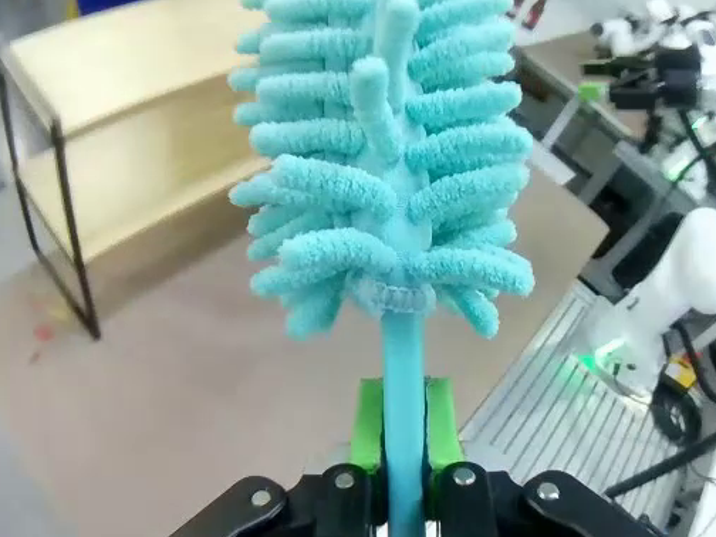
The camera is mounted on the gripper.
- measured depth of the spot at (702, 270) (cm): 76.9
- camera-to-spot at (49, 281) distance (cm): 65.6
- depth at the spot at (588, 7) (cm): 301.4
